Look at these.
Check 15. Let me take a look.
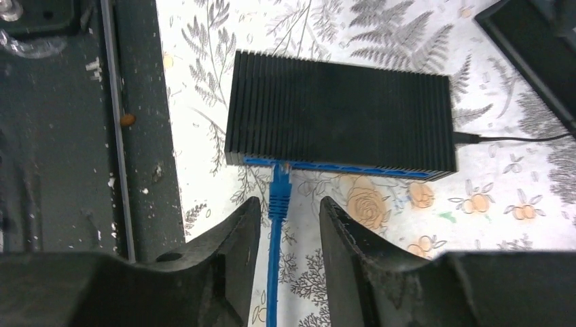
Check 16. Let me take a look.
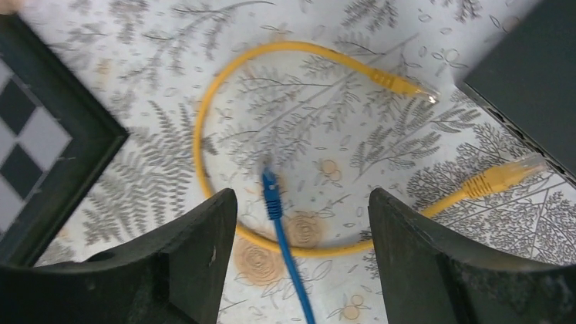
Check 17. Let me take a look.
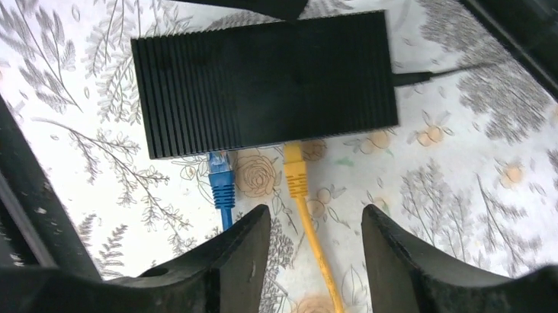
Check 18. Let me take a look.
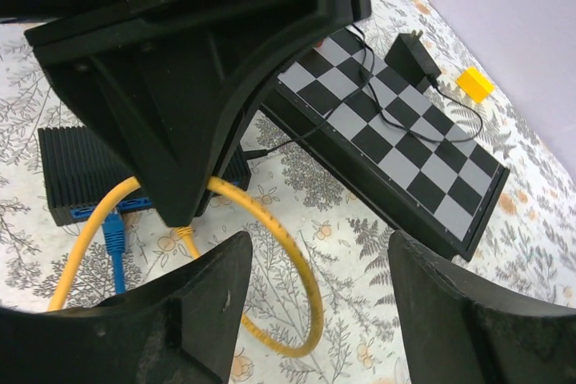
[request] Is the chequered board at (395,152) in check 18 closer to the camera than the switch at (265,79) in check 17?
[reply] no
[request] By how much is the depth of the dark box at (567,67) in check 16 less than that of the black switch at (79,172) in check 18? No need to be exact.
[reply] 6cm
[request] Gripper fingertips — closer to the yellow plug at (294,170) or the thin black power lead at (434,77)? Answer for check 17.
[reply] the yellow plug
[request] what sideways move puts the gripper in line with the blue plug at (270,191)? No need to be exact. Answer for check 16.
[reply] left: 2cm
